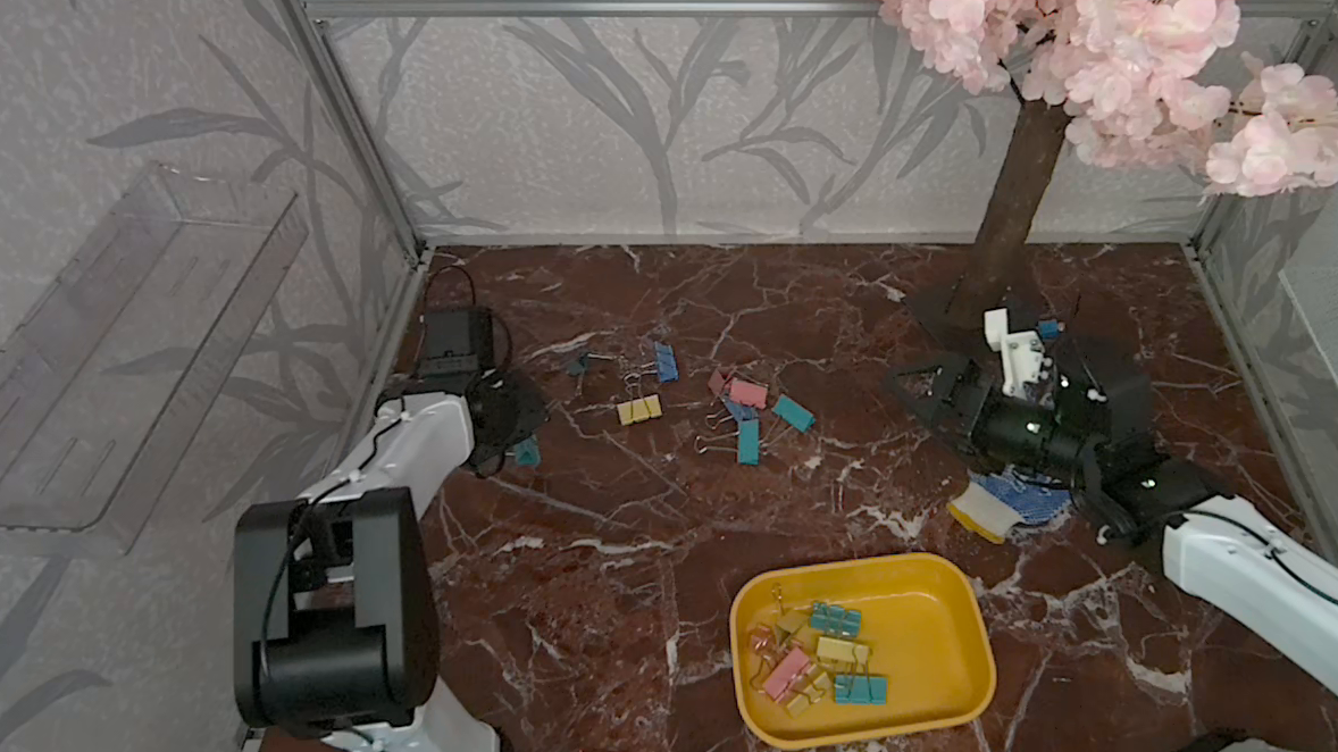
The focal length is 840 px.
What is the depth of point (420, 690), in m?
0.484
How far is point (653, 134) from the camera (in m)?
1.140
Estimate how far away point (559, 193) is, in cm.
121.8
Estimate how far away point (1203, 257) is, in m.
1.256
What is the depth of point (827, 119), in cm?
112.3
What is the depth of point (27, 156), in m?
0.640
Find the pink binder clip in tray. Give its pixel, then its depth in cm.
(794, 662), 82.4 cm
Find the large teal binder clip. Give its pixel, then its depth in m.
(785, 407), 1.043 m
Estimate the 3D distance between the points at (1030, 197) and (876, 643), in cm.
50.7
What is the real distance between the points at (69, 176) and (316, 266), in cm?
37.4
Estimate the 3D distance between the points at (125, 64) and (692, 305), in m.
0.658
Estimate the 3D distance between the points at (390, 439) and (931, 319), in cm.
74.2
